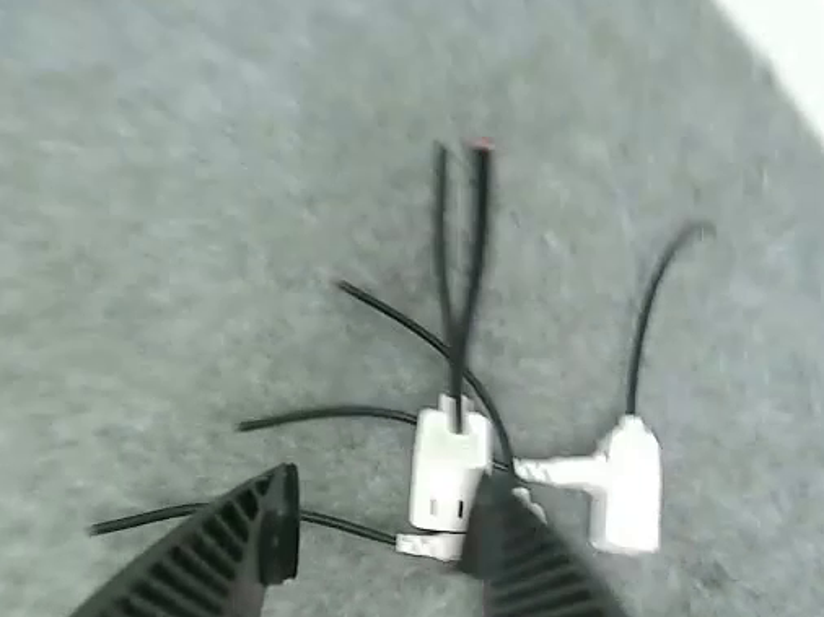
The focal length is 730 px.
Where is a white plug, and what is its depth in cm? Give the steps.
Location: (451, 459)
Opposite edges: (414, 460), (489, 469)
Size in pixels = sqrt((489 - 414)^2 + (469 - 460)^2) = 76 px
Real size ≈ 3.1 cm
Depth = focal length * real size / size in pixels = 730 * 3.1 / 76 = 29.8 cm
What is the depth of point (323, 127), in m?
0.358
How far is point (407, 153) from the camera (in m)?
0.360
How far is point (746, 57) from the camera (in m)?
0.398
